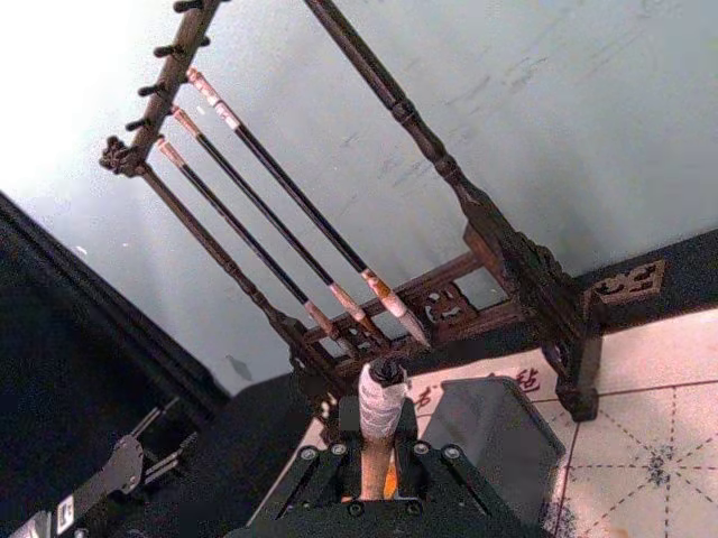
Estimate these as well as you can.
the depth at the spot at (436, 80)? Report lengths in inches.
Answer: 13.6 in
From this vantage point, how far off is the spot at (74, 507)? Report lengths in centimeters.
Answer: 41.2 cm
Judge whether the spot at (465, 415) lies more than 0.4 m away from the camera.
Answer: no
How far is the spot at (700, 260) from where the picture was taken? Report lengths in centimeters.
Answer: 29.3 cm
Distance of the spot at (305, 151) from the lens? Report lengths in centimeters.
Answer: 45.9 cm
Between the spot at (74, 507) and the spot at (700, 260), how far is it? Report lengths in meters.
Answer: 0.559 m
